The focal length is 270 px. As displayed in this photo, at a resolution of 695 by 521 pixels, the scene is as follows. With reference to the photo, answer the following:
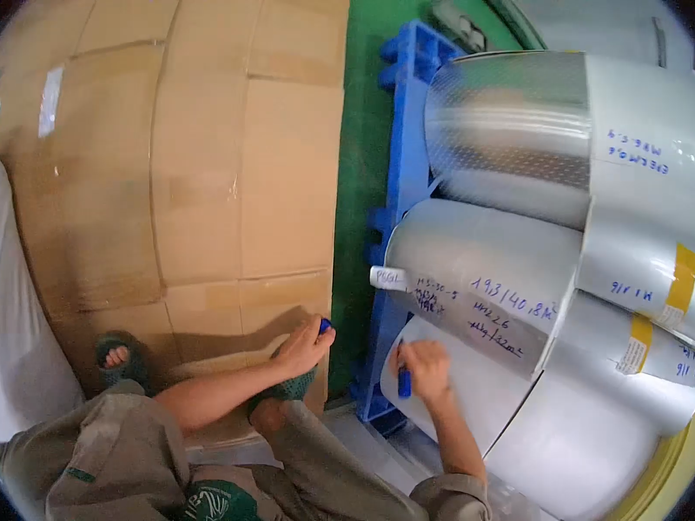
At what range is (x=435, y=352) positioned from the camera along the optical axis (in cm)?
39.0

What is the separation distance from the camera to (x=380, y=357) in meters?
0.637

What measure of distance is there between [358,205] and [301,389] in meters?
0.421

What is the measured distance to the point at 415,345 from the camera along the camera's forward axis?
395 mm

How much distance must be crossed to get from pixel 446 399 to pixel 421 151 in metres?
0.482

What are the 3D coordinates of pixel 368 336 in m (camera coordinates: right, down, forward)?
(0.054, 0.191, 0.653)

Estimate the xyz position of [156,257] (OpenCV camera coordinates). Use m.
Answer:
(-0.271, -0.005, 0.310)

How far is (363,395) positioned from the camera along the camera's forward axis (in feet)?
2.296

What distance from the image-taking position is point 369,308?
2.102 feet

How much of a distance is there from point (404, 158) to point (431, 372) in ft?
1.323

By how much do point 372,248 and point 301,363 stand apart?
31.5cm

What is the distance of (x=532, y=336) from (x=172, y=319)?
1.758 feet

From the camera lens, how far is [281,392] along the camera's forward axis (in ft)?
1.452

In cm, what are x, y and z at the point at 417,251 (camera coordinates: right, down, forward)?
(12.5, -1.7, 47.3)

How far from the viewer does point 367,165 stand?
0.577m

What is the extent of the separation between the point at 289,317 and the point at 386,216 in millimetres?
286

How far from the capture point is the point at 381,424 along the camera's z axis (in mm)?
781

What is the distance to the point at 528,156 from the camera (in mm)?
345
